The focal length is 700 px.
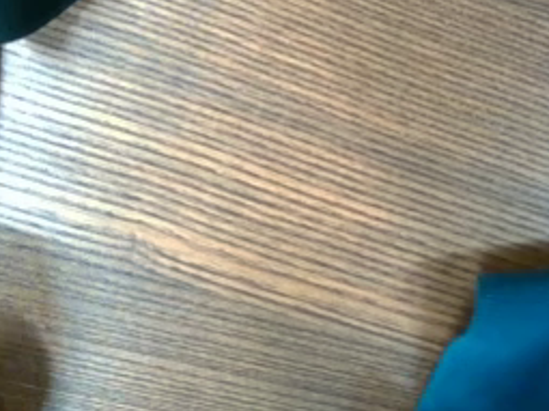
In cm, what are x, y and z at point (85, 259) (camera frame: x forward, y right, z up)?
(19.2, -5.2, -1.5)

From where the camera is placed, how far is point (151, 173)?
0.189 m

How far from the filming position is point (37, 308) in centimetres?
19.4

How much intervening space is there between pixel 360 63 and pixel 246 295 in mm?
72

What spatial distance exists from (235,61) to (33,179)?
0.063 m

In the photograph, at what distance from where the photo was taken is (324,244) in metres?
0.197

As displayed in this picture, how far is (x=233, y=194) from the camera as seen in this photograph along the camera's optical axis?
19.2cm

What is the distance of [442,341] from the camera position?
0.680 feet

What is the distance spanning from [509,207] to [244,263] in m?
0.077

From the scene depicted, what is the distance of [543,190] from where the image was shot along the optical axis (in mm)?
200

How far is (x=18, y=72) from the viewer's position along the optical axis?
0.180 metres

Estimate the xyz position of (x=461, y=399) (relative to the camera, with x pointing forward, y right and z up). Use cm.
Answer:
(20.3, 5.4, -5.6)

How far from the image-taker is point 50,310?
194 millimetres

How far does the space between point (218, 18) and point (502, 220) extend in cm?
9.8

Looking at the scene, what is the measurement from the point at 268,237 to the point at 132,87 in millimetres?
55

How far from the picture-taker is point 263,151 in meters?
0.190

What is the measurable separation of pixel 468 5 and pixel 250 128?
0.218 feet

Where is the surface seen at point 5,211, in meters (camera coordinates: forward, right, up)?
(0.187, -0.073, -0.002)
